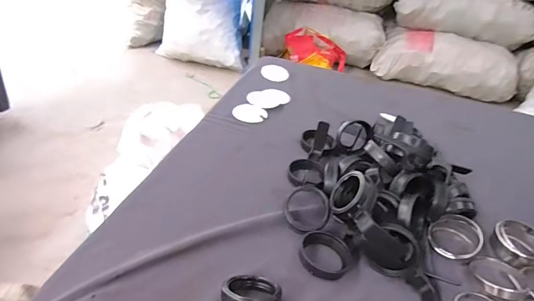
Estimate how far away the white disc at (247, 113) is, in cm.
82.1
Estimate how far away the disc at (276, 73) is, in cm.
103.7
